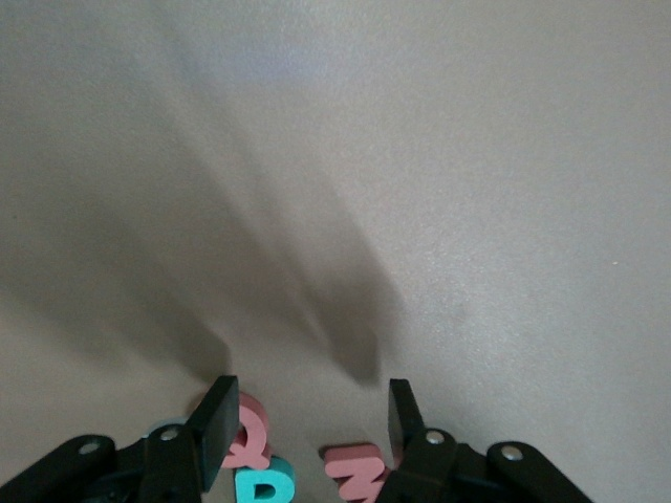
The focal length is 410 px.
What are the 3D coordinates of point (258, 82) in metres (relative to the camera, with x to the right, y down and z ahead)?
(-0.027, -0.059, 0.138)

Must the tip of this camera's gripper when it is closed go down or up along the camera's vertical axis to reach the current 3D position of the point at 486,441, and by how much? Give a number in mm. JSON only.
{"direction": "down", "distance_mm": 21}

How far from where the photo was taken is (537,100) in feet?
0.474

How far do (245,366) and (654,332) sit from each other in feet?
0.566

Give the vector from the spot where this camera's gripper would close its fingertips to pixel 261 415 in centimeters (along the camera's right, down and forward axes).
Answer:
(-2.2, 0.4, 0.4)

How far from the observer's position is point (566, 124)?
0.147 meters

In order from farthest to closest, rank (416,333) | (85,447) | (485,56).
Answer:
(416,333) → (485,56) → (85,447)

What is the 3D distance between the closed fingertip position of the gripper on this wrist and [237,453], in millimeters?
38

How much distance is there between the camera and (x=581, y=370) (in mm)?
174

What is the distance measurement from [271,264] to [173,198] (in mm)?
43

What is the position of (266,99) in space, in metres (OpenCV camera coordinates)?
(-0.025, -0.054, 0.140)

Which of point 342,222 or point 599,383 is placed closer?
point 342,222

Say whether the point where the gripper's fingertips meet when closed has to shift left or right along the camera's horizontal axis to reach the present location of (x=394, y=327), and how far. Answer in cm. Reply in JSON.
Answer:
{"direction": "right", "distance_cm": 3.3}

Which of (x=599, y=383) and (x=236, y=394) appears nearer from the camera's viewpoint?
(x=236, y=394)

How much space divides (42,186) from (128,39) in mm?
60

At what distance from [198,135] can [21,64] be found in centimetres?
6.0

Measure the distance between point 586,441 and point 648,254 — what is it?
8.9 cm

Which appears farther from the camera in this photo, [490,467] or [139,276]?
[139,276]

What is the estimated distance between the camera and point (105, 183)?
0.474ft

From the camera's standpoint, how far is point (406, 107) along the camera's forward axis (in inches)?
5.63

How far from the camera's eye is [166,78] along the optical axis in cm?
13.7

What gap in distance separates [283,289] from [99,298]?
0.232 feet

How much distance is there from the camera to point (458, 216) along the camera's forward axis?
154 mm

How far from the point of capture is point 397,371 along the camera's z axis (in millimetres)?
170

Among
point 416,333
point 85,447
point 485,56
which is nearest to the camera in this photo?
point 85,447

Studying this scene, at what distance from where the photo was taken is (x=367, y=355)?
167mm

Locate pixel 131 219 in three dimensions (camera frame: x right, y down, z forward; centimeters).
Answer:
(-7.6, -1.3, 14.8)
